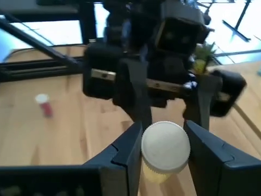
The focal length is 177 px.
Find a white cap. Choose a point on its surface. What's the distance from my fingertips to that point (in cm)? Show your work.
Where the fingertips would meet: at (164, 128), depth ~ 10.9 cm
White cap: at (164, 146), depth ~ 8.9 cm
Forward = object depth - fingertip depth = 8.9 - 10.9 = -2.0 cm
Right of the fingertips ~ -0.2 cm
Down from the fingertips ~ 0.6 cm
Total distance = sqrt(forward**2 + right**2 + down**2) = sqrt((-2.0)**2 + (-0.2)**2 + 0.6**2) = 2.1 cm
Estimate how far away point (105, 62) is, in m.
0.198
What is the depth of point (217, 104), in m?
0.211
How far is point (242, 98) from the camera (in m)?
0.355
